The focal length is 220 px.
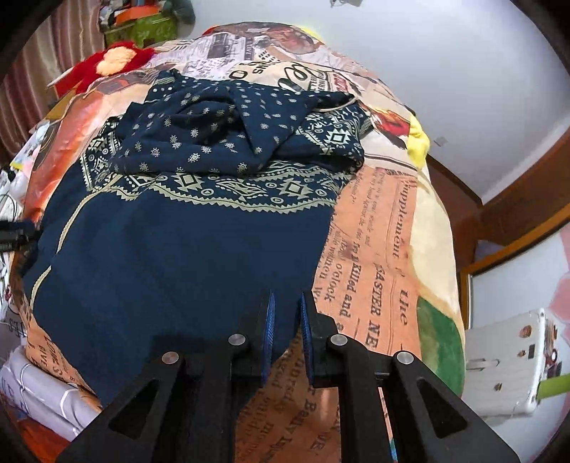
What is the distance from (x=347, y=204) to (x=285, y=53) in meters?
0.606

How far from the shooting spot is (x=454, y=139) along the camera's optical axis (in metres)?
1.264

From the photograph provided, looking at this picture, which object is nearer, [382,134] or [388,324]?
[388,324]

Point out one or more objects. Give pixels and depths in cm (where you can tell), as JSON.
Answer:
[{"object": "navy garment", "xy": [185, 256], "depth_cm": 13.0}, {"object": "red plush toy", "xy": [106, 64]}, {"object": "newspaper-print bedspread", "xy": [378, 256], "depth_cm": 21.1}]

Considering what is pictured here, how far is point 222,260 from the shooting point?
0.445 ft

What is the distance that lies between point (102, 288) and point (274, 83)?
434mm

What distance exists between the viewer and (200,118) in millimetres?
210

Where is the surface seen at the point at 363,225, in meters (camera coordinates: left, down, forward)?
(-0.088, -0.017, 0.243)

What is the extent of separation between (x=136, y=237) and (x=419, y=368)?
0.172 meters

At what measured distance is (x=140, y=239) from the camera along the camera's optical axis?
126mm

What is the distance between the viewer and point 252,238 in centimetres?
15.4

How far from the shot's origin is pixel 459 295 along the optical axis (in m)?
1.001

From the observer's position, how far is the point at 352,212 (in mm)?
251

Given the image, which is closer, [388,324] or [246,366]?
[246,366]

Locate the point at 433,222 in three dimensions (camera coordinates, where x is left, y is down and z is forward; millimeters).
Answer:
(-227, -27, 284)

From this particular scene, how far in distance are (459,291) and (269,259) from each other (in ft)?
4.649

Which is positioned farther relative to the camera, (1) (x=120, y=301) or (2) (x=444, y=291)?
(2) (x=444, y=291)

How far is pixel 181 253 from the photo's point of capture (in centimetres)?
13.1
